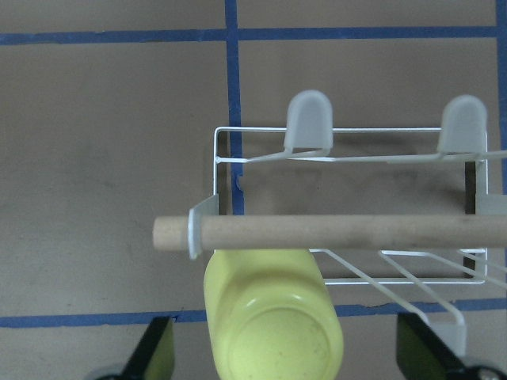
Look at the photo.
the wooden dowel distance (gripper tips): 45 mm
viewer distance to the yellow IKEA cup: 156 mm
